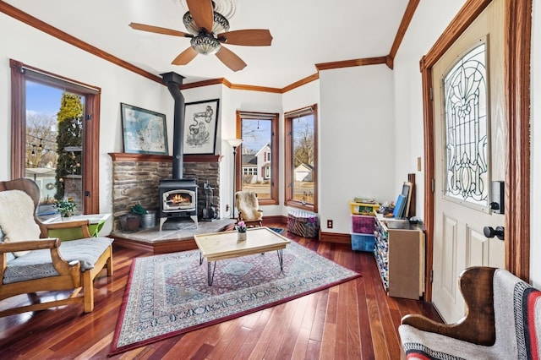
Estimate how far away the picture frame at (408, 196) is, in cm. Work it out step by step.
Edges: (408, 181), (403, 217)
Actual span ≈ 40.1 cm
Span in pixels = √((408 − 403)² + (217 − 181)²) = 36 px
Focal length ≈ 240 px
Distance from the camera = focal length × actual span / span in pixels = 240 × 40.1 / 36 = 267.3 cm
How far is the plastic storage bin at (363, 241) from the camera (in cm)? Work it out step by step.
Edges: (351, 242), (375, 242)
Actual span ≈ 34.7 cm
Span in pixels = 375 − 351 = 24 px
Distance from the camera = focal length × actual span / span in pixels = 240 × 34.7 / 24 = 347.0 cm
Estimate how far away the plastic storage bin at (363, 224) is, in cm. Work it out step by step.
Edges: (351, 224), (374, 224)
Actual span ≈ 33.0 cm
Span in pixels = 374 − 351 = 23 px
Distance from the camera = focal length × actual span / span in pixels = 240 × 33.0 / 23 = 344.3 cm
